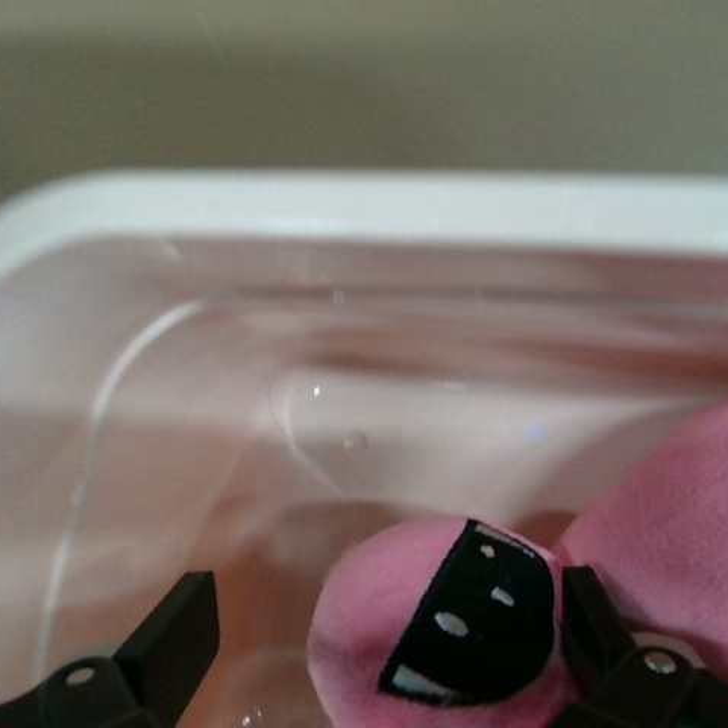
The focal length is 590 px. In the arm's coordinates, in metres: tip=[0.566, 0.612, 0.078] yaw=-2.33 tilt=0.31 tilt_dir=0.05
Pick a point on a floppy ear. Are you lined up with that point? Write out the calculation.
Floppy ear: pixel (434, 633)
Going straight down, the gripper lands at: (391, 580)
Offset right in the image: about 0.016 m
Offset up in the image: about -0.007 m
Image right, in the arm's axes = (cos(yaw), sin(yaw)) = (cos(-2.33), sin(-2.33)) = (-0.688, -0.725)
Image up, in the arm's axes = (-sin(yaw), cos(yaw)) = (0.725, -0.688)
Move = offset right * image right + offset up * image up = 0.016 * (-0.688, -0.725) + (-0.007) * (0.725, -0.688) = (-0.016, -0.007) m
New position = tip + move = (0.566, 0.612) + (-0.016, -0.007) = (0.550, 0.605) m
Distance to move = sqrt((-0.016)^2 + (-0.007)^2) = 0.017 m
Lined up (within 0.02 m)? 0.017 < 0.02, so yes
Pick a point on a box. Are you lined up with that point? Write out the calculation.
Box: pixel (232, 372)
Going straight down, the gripper lands at: (391, 580)
Offset right in the image: about -0.063 m
Offset up in the image: about 0.062 m
Image right, in the arm's axes = (cos(yaw), sin(yaw)) = (cos(-2.33), sin(-2.33)) = (-0.688, -0.725)
Image up, in the arm's axes = (-sin(yaw), cos(yaw)) = (0.725, -0.688)
Move = offset right * image right + offset up * image up = -0.063 * (-0.688, -0.725) + 0.062 * (0.725, -0.688) = (0.088, 0.003) m
New position = tip + move = (0.566, 0.612) + (0.088, 0.003) = (0.654, 0.615) m
Distance to move = sqrt(0.088^2 + 0.003^2) = 0.088 m
Lined up (within 0.02 m)? 0.088 >= 0.02, so no
